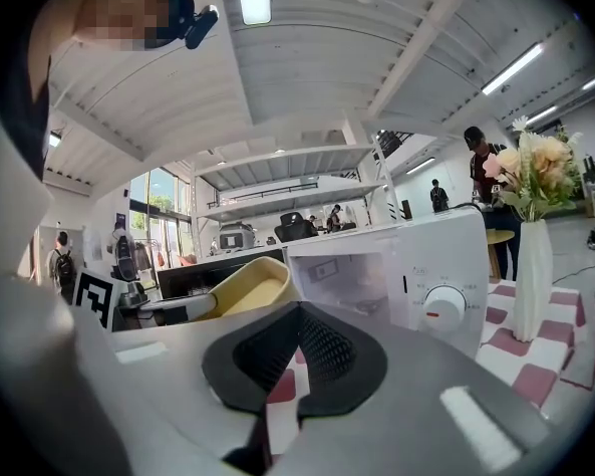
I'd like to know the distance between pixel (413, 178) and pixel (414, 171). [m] 0.22m
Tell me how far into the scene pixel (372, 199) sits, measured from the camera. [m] 1.73m
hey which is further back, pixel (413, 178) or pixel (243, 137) pixel (413, 178)
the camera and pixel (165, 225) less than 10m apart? yes
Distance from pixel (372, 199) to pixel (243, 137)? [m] 1.93m
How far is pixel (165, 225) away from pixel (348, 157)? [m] 6.03m
